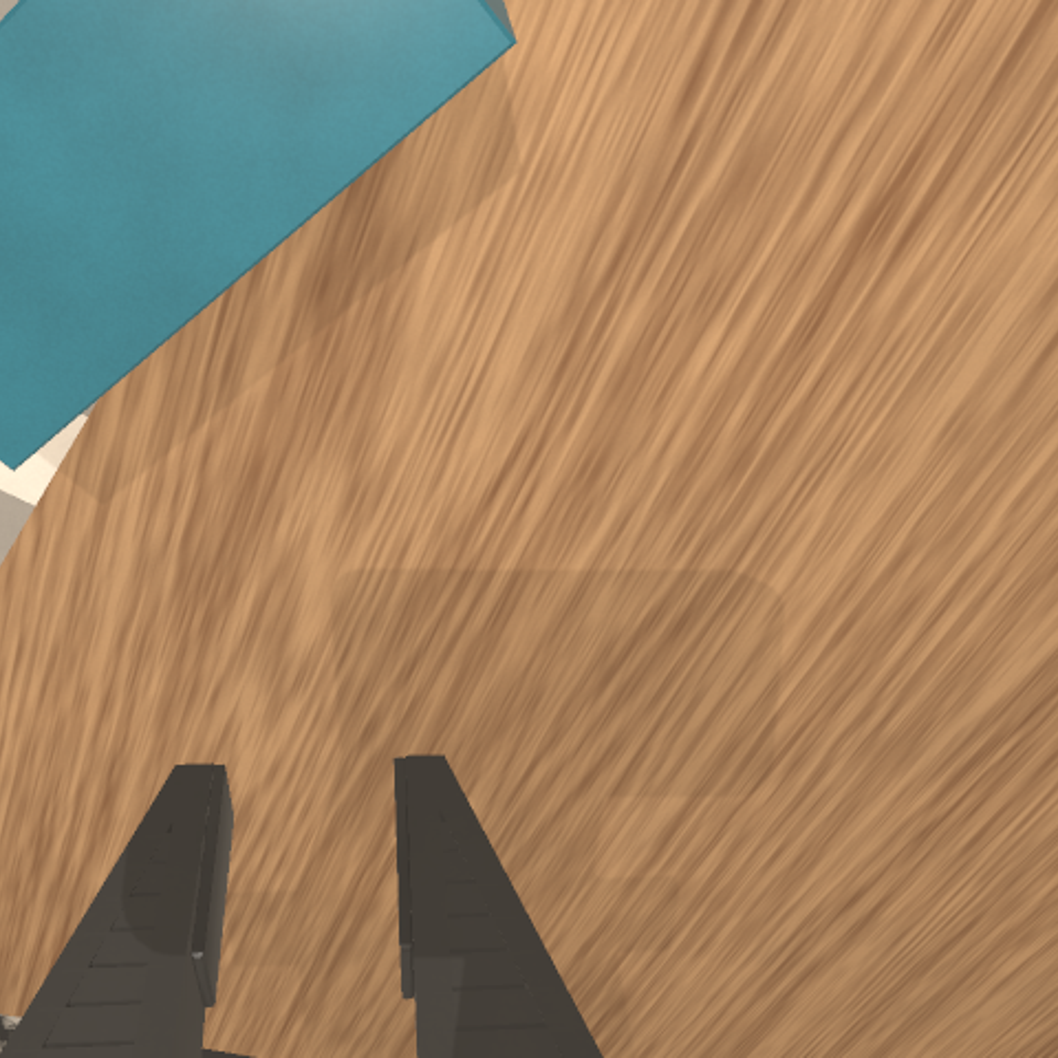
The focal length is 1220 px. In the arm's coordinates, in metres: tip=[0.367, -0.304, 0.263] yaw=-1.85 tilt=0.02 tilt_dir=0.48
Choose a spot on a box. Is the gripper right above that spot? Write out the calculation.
Box: at (113, 188)
Spot straight below the gripper: (347, 166)
Offset right in the image ≈ -0.038 m
Offset up in the image ≈ 0.026 m
Image right, in the arm's axes = (cos(yaw), sin(yaw)) = (cos(-1.85), sin(-1.85)) = (-0.276, -0.961)
Image up, in the arm's axes = (-sin(yaw), cos(yaw)) = (0.961, -0.276)
Move = offset right × image right + offset up × image up = -0.038 × (-0.276, -0.961) + 0.026 × (0.961, -0.276) = (0.035, 0.029) m
Target = tip + move = (0.367, -0.304) + (0.035, 0.029) = (0.402, -0.275) m
Distance to move = √(0.035² + 0.029²) = 0.045 m
Lined up (within 0.02 m)? 0.045 ≥ 0.02, so no
